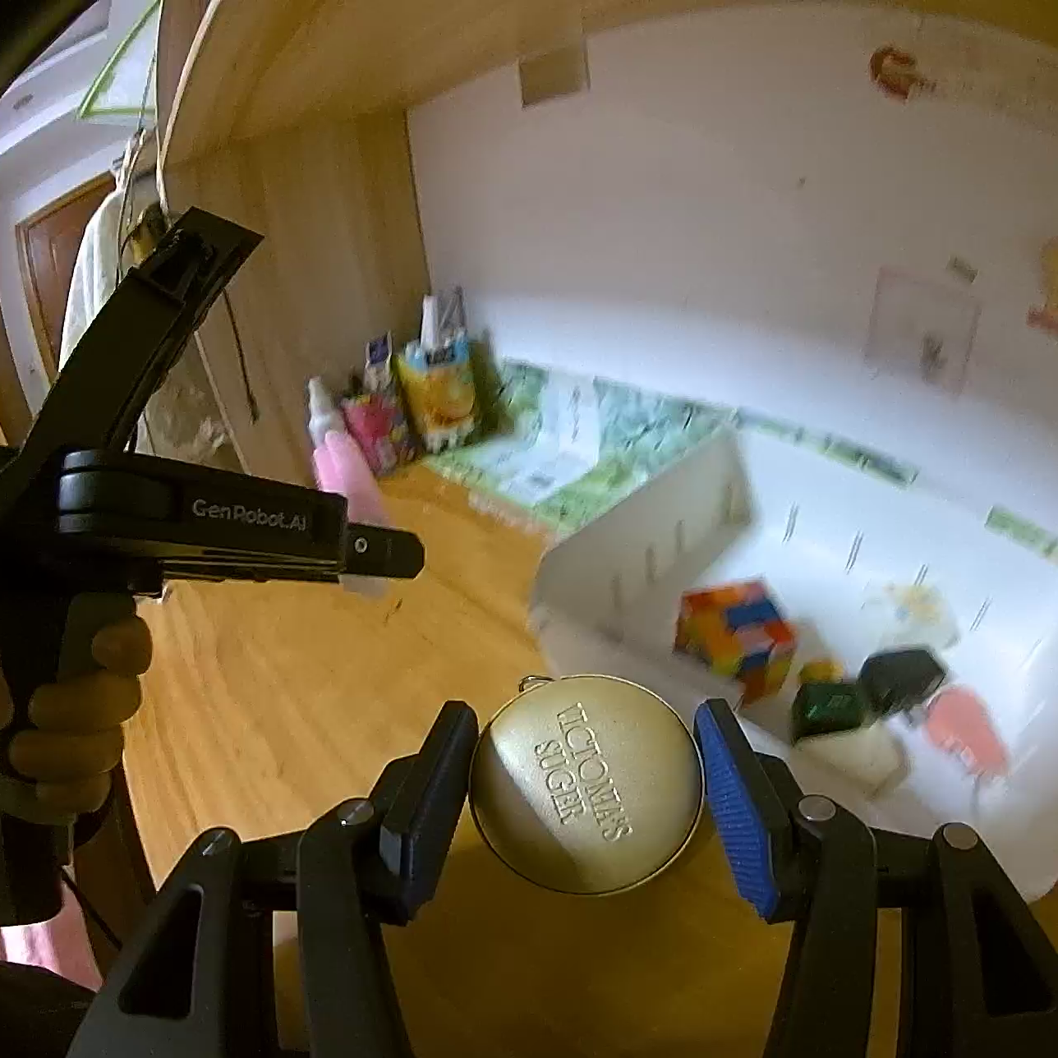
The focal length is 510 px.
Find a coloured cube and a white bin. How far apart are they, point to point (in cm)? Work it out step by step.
Coloured cube: pixel (733, 628), depth ≈ 27.2 cm
White bin: pixel (751, 506), depth ≈ 41.6 cm
Offset in the image plane ≈ 10.8 cm
Depth offset = 41.6 - 27.2 = 14.4 cm
Straight-line distance = sqrt(offset in the image plane^2 + depth offset^2) = sqrt(10.8^2 + 14.4^2) = 18.0 cm
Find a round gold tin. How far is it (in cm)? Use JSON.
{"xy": [586, 773], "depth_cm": 10.1}
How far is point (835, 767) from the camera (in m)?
0.232
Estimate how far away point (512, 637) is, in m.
0.357
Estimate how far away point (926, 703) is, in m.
0.266
